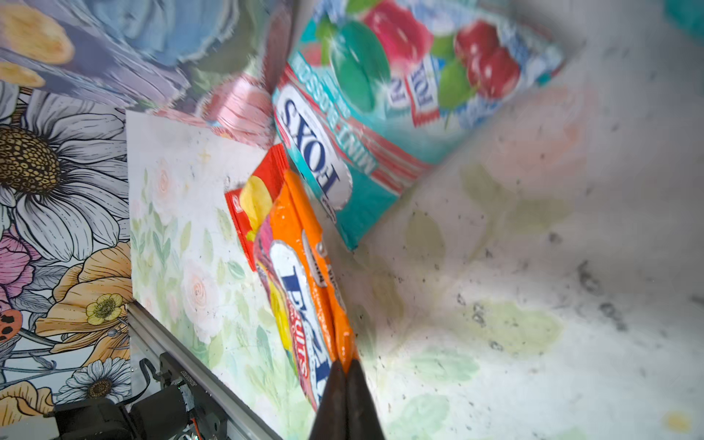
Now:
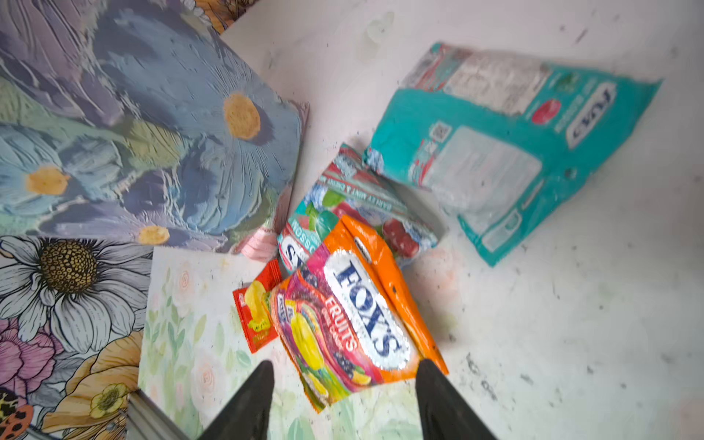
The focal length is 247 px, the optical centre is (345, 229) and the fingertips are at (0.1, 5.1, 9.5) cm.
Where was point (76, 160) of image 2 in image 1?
out of view
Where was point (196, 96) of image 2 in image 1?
out of view
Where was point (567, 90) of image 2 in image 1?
out of view
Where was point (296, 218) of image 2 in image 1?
[300, 51]
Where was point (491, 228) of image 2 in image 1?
out of view
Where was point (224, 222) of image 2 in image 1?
[176, 42]
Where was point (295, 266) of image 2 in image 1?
[294, 135]
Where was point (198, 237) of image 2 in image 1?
[133, 64]
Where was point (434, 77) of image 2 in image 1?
out of view
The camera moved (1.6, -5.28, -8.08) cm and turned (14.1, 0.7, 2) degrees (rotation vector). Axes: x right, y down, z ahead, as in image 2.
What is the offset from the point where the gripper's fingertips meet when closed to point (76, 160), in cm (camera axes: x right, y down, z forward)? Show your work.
Match in image 1: out of view, so can't triangulate
Depth by eye ≈ 14.4 cm
Right of the camera ≈ -15.7 cm
Down from the camera ≈ -3.8 cm
Offset = (right, down, depth) - fingertips = (-15.7, -3.8, 14.4) - (0.1, 5.1, 9.5) = (-15.8, -8.9, 4.9) cm
Between the fingers? no
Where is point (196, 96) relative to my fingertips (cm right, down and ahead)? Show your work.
Match in image 1: out of view, so can't triangulate
Depth by eye ≈ 19.0 cm
Right of the camera ≈ -11.5 cm
Down from the camera ≈ -9.6 cm
Offset = (right, down, depth) - fingertips = (-11.5, -9.6, 19.0) - (0.1, 5.1, 9.5) = (-11.6, -14.7, 9.5) cm
Between the fingers? no
